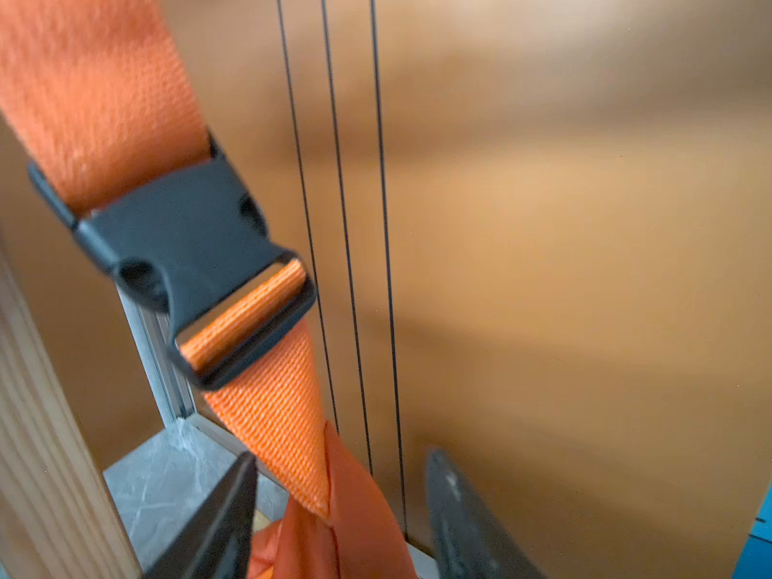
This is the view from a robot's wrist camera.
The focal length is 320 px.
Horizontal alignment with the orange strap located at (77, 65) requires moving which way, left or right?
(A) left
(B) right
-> (A)
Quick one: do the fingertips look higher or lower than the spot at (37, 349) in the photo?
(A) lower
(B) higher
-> (A)
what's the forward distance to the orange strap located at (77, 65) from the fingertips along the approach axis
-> 0.019 m
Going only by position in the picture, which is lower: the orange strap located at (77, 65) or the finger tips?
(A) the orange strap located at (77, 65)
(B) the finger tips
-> (B)
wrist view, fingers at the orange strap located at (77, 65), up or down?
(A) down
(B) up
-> (B)
